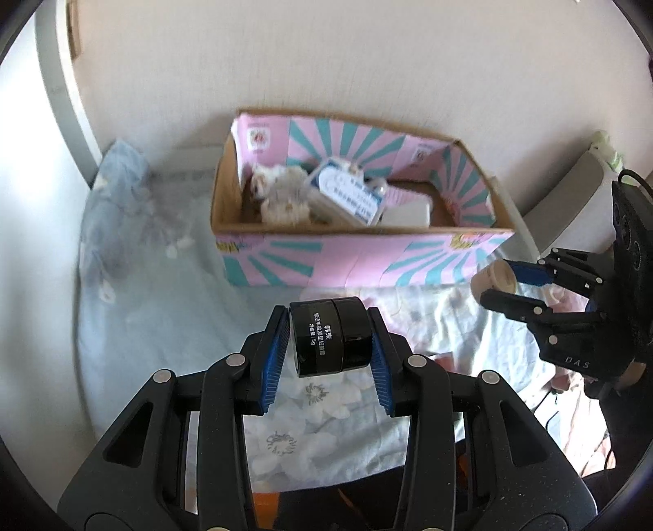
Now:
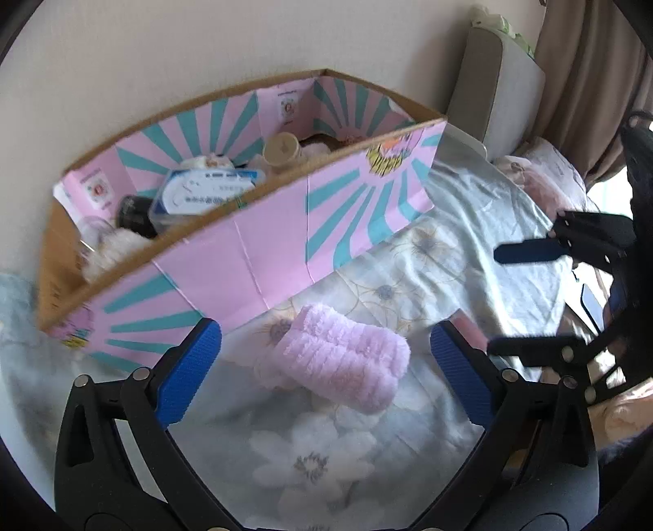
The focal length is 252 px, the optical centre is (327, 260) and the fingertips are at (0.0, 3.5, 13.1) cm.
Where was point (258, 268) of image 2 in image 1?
[360, 263]
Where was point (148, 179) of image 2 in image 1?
[300, 152]
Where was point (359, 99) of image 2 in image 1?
[470, 180]
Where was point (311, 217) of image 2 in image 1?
[404, 253]
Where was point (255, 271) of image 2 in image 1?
[358, 263]
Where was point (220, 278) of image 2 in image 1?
[340, 258]
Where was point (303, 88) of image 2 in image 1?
[437, 147]
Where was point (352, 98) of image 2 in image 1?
[465, 175]
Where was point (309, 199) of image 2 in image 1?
[410, 245]
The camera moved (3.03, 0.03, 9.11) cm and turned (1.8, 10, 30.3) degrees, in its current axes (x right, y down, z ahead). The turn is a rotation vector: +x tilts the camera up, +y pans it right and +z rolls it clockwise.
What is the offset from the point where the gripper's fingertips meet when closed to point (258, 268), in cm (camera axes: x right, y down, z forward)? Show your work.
Match in image 1: (360, 263)
Lens distortion: small
Without the rotation = (360, 263) rotated by (-1.8, -10, -30.3) degrees = (317, 265)
Shift in x = 317 − 258 = 59 px
Pixels from centre = 317 − 327 = -10 px
Depth = (focal length × move right − pixels from centre × move ahead) / shift = (252 × 3.03 − (-10) × 9.11) / 59 = (763.56 − (-91.1)) / 59 = 854.66 / 59 = 14.5 cm
Right of the camera = (x − centre x) × depth / focal length = (258 − 327) × 14.5 / 252 = -4.0 cm
Down from the camera = (y − centre y) × depth / focal length = (268 − 260) × 14.5 / 252 = 0.5 cm
Offset = (right, down, depth) − fingertips = (-4.0, 0.5, 14.5) − (0.0, 3.5, 13.1) = (-4.0, -3.0, 1.4) cm
Between the fingers? no
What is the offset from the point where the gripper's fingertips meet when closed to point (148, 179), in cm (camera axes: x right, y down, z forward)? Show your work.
Match in image 1: (300, 152)
Lens distortion: too large to triangulate
Depth by eye ≈ 19.0 cm
Right of the camera ≈ -17.4 cm
Down from the camera ≈ -7.9 cm
Offset = (right, down, depth) − fingertips = (-17.4, -7.9, 19.0) − (0.0, 3.5, 13.1) = (-17.4, -11.4, 5.9) cm
Between the fingers? no
